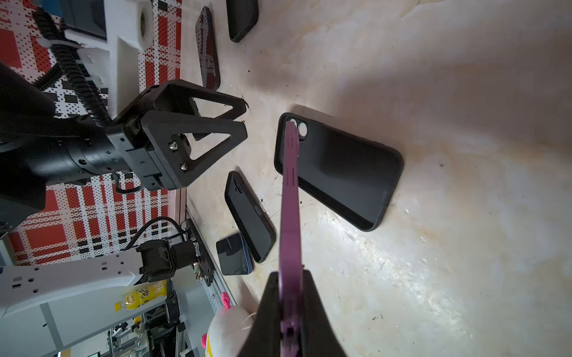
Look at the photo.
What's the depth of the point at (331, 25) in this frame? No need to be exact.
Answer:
20 cm
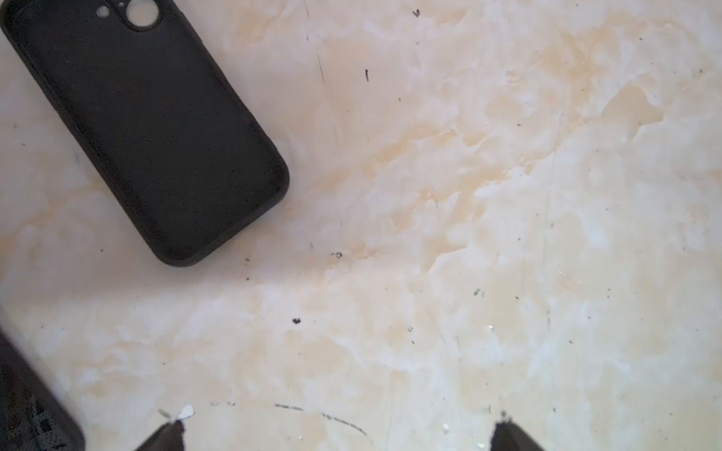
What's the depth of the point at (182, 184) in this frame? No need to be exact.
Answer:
18 cm
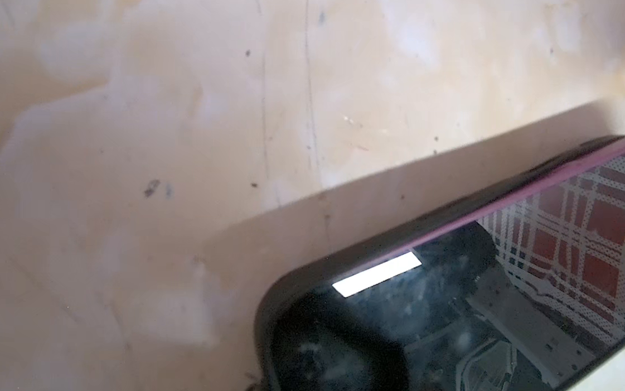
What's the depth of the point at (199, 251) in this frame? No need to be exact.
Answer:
9 cm
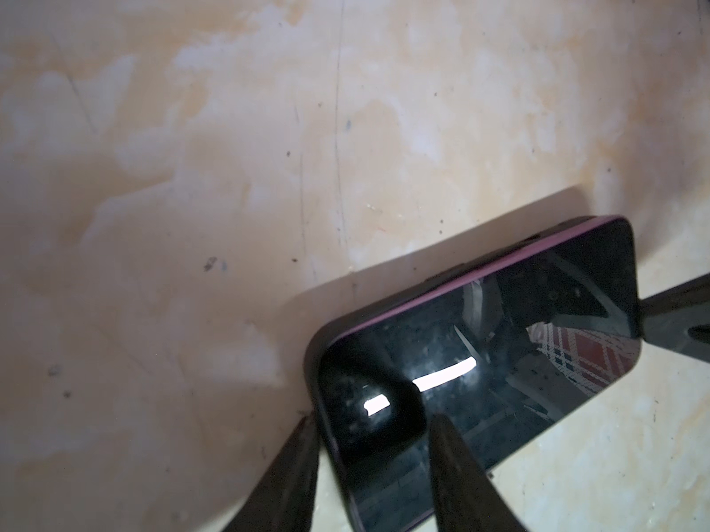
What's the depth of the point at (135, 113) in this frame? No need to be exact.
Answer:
8 cm
